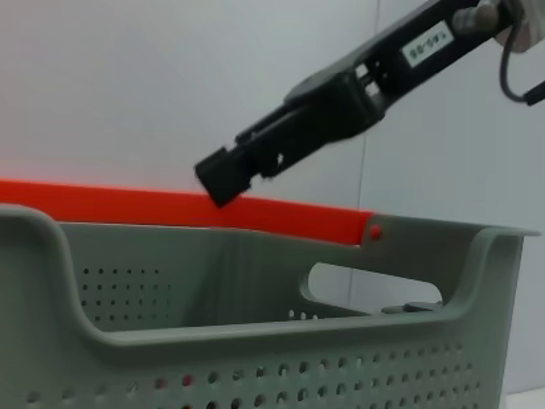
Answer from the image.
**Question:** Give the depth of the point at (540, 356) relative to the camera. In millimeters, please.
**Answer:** About 891 millimeters

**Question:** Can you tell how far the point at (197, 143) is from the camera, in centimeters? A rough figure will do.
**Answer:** About 58 centimeters

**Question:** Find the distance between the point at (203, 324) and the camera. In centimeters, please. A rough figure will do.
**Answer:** About 56 centimeters

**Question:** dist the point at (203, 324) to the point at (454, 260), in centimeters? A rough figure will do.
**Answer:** About 20 centimeters

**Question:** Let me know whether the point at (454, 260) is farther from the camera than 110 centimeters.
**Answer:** No

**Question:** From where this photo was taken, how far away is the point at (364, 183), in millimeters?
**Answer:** About 684 millimeters

